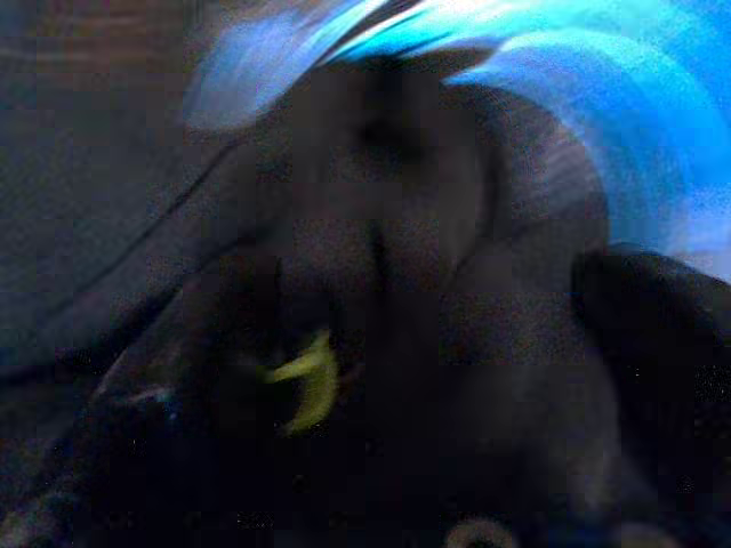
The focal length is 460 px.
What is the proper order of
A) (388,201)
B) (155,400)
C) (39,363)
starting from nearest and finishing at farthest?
1. (155,400)
2. (39,363)
3. (388,201)

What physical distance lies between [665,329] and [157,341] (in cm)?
7.8

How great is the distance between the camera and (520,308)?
0.316ft

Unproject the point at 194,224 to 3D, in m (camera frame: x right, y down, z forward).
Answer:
(-0.030, -0.008, 0.085)

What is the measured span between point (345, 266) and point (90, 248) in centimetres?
4.9

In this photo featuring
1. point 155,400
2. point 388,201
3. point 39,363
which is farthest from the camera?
point 388,201

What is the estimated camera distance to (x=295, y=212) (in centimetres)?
9.7

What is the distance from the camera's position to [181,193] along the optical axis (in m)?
0.086

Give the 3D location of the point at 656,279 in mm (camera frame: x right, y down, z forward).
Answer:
(49, 2, 73)

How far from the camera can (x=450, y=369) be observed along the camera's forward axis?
0.092 metres

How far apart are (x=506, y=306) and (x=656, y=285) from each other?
0.097ft

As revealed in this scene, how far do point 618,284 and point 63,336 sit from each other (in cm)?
9.5

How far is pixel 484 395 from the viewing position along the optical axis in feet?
0.287

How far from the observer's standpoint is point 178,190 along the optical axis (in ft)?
0.282

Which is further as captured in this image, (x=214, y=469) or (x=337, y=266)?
(x=337, y=266)

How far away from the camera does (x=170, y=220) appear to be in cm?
8.3

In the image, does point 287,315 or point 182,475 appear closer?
point 182,475

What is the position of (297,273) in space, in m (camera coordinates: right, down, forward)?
(-0.012, 0.002, 0.094)

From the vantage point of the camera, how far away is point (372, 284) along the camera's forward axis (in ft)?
0.326

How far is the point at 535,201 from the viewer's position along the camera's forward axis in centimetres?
11.3

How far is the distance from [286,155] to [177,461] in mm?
63

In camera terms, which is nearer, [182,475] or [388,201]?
[182,475]

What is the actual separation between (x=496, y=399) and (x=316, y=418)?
0.035 metres
